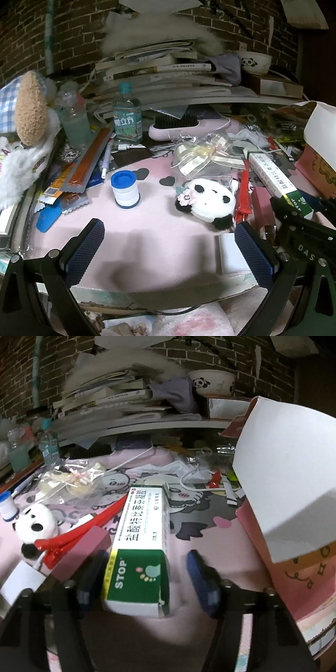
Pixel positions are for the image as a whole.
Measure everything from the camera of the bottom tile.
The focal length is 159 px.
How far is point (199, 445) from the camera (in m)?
0.329
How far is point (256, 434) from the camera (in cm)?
8.4
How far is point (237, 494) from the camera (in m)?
0.203
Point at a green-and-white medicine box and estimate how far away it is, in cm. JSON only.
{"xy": [141, 543], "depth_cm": 11.2}
